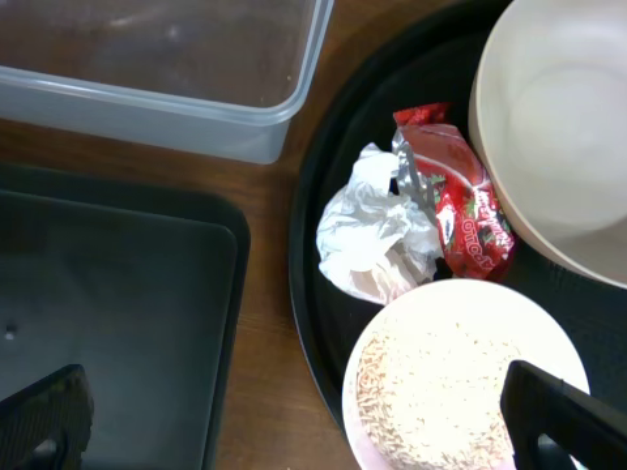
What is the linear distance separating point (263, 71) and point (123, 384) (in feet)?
0.712

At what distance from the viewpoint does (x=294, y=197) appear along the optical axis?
9.92 inches

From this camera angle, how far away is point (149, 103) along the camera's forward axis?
0.181m

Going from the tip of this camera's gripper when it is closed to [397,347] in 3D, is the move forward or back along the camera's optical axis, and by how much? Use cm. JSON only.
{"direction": "forward", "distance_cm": 12.3}

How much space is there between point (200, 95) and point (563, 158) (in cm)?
24.9

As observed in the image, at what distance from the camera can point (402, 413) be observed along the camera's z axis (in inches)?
8.60

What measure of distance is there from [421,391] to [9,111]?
28.9cm

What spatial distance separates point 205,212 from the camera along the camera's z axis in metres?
0.262

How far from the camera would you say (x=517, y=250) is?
0.915 ft

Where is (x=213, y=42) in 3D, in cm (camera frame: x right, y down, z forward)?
(-6.8, -13.1, 28.6)

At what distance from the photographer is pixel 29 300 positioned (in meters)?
0.247

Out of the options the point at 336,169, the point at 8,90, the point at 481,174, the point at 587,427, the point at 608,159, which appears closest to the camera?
the point at 587,427

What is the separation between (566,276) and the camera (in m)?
0.278

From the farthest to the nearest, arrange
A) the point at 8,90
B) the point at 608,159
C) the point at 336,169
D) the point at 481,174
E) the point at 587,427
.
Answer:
the point at 608,159, the point at 336,169, the point at 481,174, the point at 8,90, the point at 587,427

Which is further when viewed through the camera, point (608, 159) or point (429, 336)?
point (608, 159)

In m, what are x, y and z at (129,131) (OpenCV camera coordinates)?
(-0.109, -0.062, 0.247)

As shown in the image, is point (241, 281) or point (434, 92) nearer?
point (241, 281)

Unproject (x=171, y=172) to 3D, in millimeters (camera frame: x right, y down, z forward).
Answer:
(-91, -40, 269)

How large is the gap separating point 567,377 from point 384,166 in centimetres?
14.4

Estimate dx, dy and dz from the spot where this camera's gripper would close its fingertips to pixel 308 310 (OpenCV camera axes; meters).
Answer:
(0.001, 0.009, 0.148)

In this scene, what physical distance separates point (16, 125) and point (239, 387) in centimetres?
21.9

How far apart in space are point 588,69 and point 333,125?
194mm

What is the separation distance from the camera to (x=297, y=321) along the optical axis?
240 mm

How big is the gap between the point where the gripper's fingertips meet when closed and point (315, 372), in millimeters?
147

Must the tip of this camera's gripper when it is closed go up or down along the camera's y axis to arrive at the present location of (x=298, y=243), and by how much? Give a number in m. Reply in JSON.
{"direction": "up", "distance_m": 0.029}

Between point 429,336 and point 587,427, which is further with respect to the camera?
point 429,336

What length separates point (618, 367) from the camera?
0.891ft
